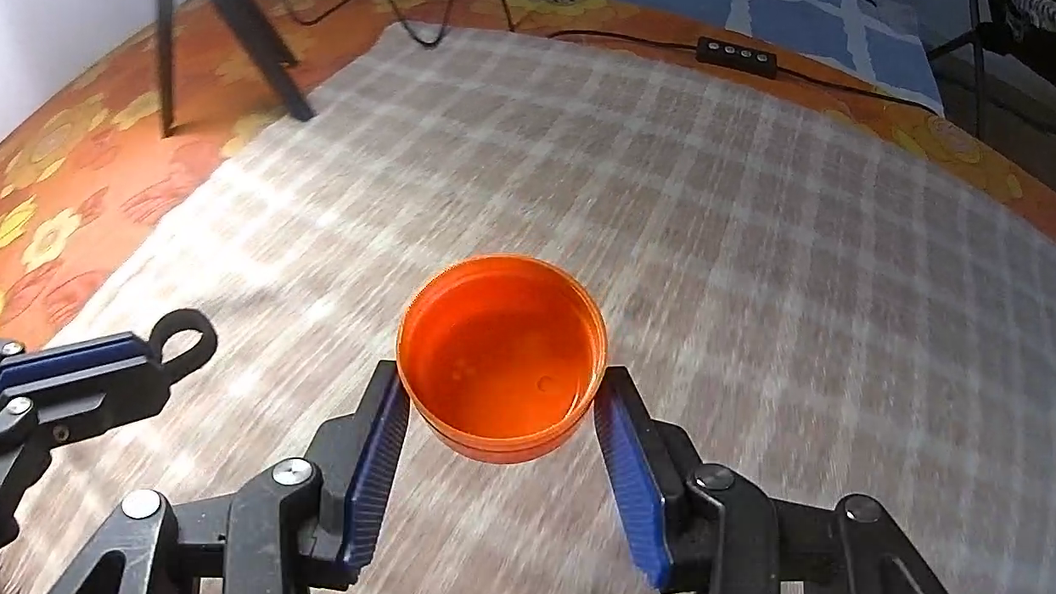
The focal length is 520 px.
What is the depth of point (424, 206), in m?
0.268
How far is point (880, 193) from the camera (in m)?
0.255
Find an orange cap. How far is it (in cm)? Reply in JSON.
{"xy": [503, 339], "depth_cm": 12.0}
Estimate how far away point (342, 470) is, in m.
0.076
